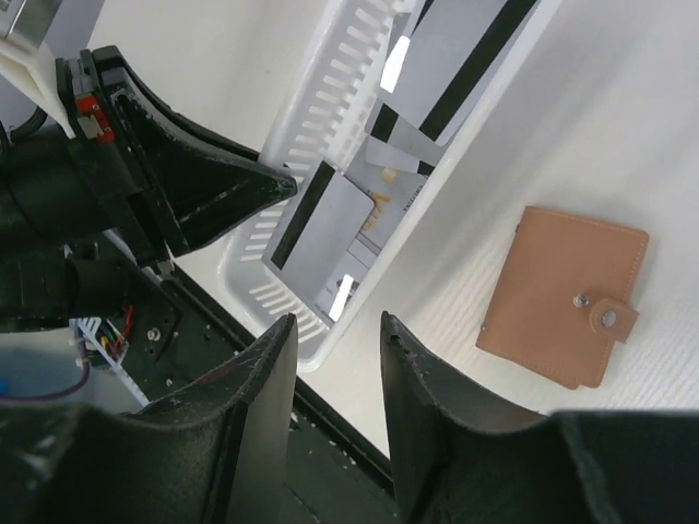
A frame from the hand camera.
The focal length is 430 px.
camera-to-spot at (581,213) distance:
28.8cm
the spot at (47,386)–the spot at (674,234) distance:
67.7cm
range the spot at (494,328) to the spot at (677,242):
12.3cm
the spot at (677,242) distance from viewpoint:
26.4cm
